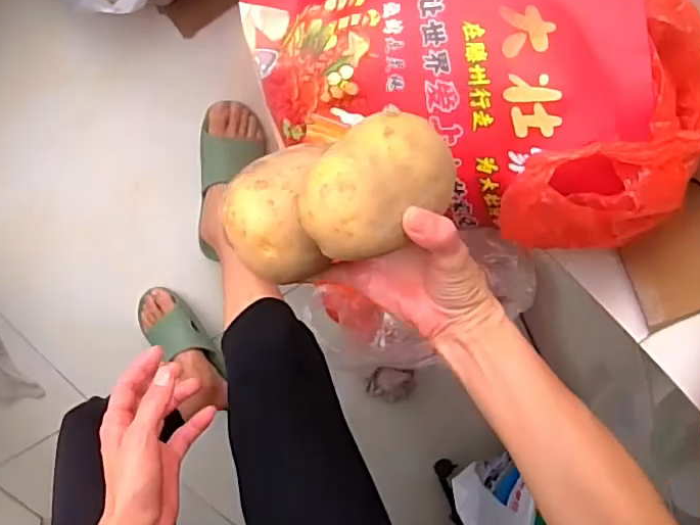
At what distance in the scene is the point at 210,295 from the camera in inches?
40.82

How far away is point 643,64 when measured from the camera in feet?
1.459

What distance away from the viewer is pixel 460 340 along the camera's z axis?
421mm

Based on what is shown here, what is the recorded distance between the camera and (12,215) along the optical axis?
3.076ft

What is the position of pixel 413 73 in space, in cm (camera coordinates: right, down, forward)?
(5.9, -16.5, 53.5)

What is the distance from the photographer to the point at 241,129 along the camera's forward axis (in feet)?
3.012

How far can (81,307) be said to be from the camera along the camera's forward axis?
1031 mm

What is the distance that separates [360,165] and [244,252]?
99mm

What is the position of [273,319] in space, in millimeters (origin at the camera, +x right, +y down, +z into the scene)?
(-89, 67, 729)

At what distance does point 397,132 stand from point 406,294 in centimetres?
11.8

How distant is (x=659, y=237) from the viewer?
62.3 centimetres

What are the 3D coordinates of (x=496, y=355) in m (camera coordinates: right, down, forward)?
(0.099, 0.062, 0.409)

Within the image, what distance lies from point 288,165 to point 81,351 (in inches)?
32.62

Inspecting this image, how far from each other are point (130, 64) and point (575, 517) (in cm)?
84.6

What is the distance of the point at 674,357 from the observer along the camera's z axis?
21.26 inches

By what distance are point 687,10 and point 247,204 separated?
16.26 inches

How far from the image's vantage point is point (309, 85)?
0.572 metres
